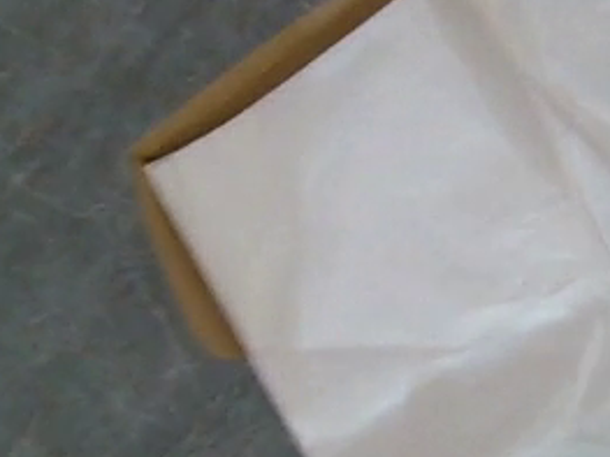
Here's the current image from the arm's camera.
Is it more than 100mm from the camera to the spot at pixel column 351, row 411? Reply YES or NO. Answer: YES
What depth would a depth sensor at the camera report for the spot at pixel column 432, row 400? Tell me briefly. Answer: Roughly 224mm.
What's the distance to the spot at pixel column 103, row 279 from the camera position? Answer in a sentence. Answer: It's roughly 323mm from the lens.
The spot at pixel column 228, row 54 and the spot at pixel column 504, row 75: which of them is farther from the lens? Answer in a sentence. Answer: It would be the spot at pixel column 228, row 54.
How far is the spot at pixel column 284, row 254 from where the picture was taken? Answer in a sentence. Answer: It's 242mm away.
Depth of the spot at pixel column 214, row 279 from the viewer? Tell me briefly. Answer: About 247mm from the camera.
